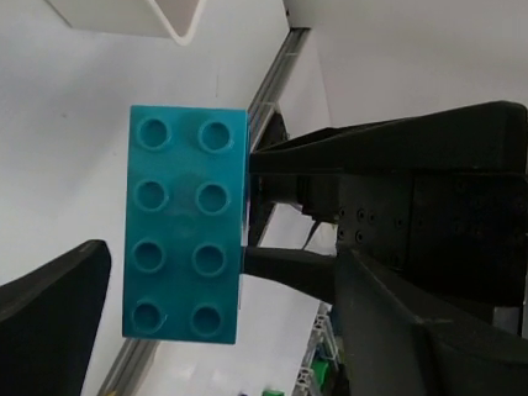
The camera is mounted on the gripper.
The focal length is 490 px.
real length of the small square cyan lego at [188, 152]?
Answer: 6 cm
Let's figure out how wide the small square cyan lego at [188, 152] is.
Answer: 3 cm
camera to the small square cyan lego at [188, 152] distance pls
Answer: 13 cm
